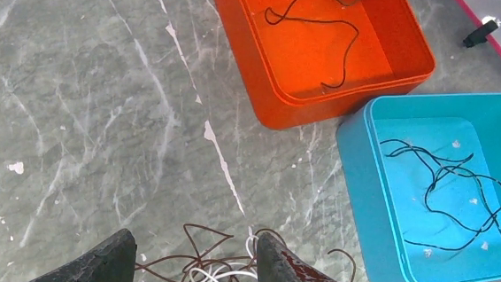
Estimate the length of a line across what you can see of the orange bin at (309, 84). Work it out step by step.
Actual size ~ 19.6 cm
Edge pixels: (237, 62), (406, 1)
Apparent size = sqrt((406 - 237)**2 + (62 - 1)**2) = 180 px
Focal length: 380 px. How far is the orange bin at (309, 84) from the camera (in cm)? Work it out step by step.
Distance from the camera = focal length * actual size / apparent size = 380 * 19.6 / 180 = 41.4 cm
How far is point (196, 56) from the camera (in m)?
0.40
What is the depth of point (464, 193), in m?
0.42
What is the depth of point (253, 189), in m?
0.37
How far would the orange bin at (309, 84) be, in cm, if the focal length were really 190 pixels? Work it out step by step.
Distance from the camera = focal length * actual size / apparent size = 190 * 19.6 / 180 = 20.7 cm
